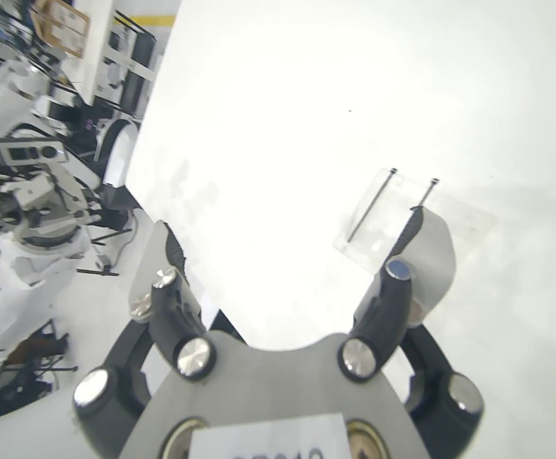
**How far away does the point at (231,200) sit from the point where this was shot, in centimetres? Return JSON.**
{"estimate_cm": 37.0}

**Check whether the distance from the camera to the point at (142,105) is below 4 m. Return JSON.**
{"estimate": true}

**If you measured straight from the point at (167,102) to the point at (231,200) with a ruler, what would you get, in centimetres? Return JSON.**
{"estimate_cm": 34.4}

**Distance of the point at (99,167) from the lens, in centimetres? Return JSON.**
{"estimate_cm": 160.0}

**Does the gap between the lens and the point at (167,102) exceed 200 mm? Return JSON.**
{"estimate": true}

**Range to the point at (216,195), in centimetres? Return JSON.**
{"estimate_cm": 39.2}

